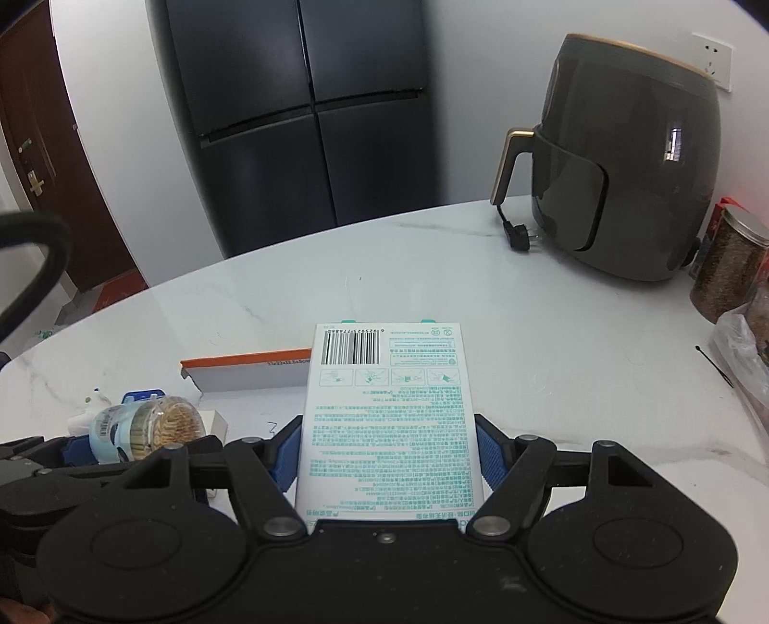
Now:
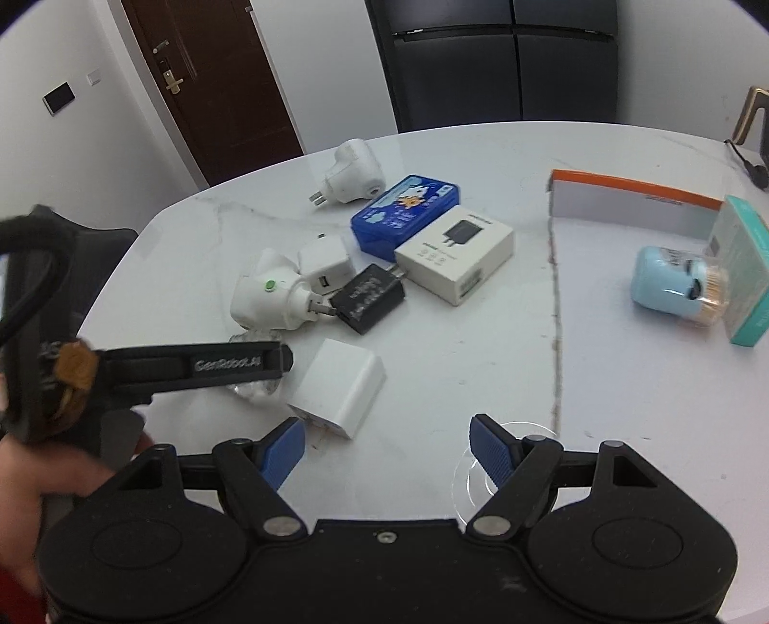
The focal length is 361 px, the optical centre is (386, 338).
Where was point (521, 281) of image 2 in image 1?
hidden
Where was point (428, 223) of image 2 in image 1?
hidden
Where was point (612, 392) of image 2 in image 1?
hidden
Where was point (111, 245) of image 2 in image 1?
out of view
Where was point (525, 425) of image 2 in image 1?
hidden
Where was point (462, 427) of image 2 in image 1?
hidden
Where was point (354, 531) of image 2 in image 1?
on the gripper
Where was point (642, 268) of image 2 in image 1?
hidden
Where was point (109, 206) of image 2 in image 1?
out of view
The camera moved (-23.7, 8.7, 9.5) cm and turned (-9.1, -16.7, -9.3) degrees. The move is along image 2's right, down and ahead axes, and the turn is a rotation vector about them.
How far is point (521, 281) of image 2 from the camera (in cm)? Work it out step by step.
Same point in image 1: hidden, so can't triangulate
Depth by eye ≈ 25.5 cm
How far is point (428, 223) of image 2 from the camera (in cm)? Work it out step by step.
Same point in image 1: hidden, so can't triangulate
Depth by eye ≈ 28.3 cm
